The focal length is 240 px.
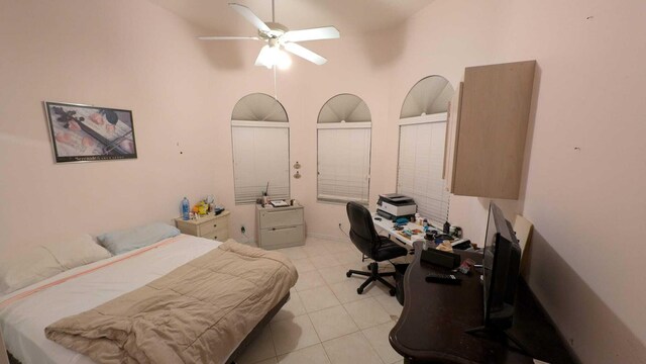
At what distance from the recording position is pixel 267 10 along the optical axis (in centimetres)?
289

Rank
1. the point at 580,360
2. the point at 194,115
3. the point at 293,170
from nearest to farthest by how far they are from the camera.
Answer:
the point at 580,360 → the point at 194,115 → the point at 293,170

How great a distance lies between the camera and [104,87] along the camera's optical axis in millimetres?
2408

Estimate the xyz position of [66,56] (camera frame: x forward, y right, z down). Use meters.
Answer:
(2.11, -2.28, -1.12)

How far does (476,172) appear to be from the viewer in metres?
1.61

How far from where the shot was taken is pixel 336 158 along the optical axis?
4027 millimetres

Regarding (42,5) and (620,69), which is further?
(42,5)

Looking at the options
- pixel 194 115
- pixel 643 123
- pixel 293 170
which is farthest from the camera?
pixel 293 170

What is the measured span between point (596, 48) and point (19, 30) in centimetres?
360

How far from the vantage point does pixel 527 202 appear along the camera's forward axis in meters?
1.45

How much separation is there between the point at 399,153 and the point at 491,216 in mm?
2274

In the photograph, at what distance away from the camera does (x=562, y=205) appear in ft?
3.63

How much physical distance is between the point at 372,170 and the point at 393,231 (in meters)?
1.30

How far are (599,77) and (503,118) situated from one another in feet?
2.00

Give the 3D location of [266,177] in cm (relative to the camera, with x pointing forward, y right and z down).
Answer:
(411, -97, -8)

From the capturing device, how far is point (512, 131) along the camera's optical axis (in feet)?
4.91

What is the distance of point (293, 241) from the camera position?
3.98 metres

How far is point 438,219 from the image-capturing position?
2.89 m

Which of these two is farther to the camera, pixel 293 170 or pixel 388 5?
pixel 293 170

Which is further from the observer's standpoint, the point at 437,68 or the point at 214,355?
the point at 437,68

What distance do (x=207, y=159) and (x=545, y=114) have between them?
3862 mm

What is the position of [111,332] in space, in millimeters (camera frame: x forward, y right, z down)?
(1260, -1120, 794)

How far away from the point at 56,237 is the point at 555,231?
11.9ft
